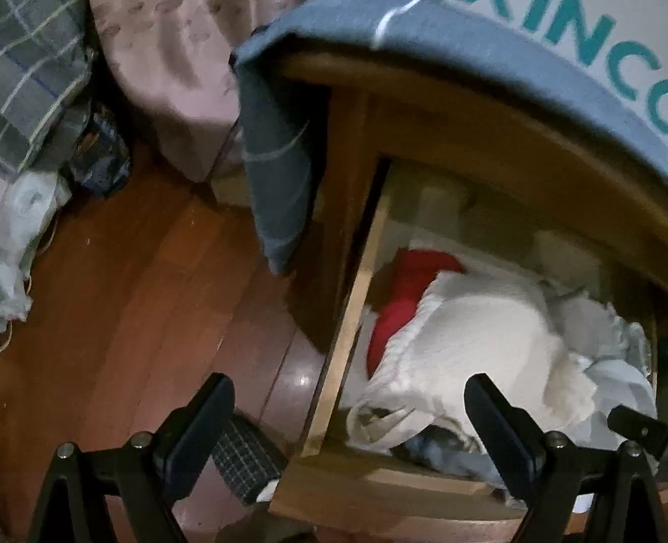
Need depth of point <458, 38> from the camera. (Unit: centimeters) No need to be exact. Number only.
8
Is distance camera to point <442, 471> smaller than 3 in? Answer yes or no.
no
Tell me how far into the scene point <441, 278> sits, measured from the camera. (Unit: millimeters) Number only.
217
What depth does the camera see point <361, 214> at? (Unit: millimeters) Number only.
253
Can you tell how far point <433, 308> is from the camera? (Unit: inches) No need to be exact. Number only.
8
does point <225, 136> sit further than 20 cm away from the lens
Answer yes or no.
yes
